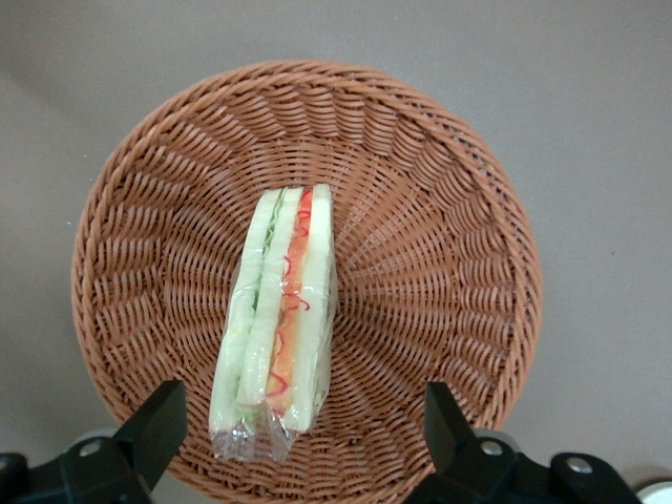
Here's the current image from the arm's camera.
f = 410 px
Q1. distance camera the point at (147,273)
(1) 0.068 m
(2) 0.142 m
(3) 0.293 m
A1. (3)

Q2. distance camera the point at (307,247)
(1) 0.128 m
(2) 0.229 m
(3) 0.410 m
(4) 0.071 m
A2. (2)

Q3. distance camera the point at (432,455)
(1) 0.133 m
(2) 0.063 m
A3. (1)

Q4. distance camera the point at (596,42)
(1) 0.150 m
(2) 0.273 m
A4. (2)

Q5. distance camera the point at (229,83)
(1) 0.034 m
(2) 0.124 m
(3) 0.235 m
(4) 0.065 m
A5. (3)

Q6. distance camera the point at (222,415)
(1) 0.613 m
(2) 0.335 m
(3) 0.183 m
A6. (3)

